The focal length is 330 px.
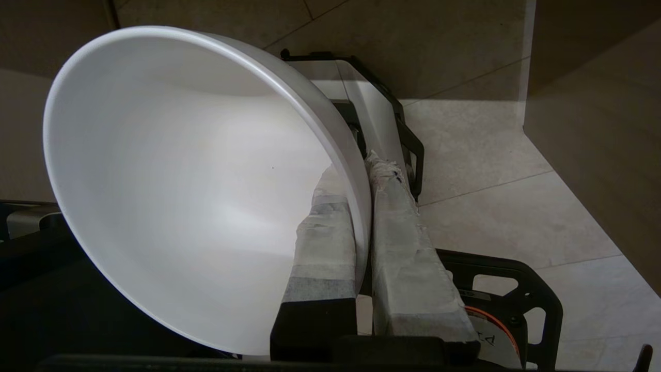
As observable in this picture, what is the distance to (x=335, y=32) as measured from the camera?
0.940 m

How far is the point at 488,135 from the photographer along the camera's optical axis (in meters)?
0.957

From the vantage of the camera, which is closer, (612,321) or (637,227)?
(637,227)

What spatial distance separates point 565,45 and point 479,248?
0.705m

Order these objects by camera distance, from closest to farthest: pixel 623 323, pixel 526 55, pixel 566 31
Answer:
pixel 566 31 → pixel 526 55 → pixel 623 323

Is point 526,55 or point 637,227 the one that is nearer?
point 637,227

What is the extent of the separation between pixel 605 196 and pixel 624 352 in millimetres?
1121

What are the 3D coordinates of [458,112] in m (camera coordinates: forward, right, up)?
(0.951, 0.360, 0.211)

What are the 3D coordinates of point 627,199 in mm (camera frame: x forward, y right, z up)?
(408, 366, -16)

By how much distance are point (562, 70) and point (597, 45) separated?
13.6 cm

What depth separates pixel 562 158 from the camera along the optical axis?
24.27 inches

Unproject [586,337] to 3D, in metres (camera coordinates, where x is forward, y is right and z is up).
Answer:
(1.177, 0.909, -0.542)

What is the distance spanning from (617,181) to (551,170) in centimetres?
58.6

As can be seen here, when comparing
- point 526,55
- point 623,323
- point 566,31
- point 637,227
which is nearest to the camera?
point 637,227

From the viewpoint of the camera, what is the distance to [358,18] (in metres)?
0.907

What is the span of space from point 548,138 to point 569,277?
0.660 m

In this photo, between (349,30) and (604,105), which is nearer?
(604,105)

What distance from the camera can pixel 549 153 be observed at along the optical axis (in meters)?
0.687

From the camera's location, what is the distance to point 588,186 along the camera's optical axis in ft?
1.670

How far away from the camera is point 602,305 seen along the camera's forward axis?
1103 millimetres

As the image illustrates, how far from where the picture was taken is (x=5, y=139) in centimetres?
84.0

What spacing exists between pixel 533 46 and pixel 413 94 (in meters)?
0.310

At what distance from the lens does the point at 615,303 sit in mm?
1086
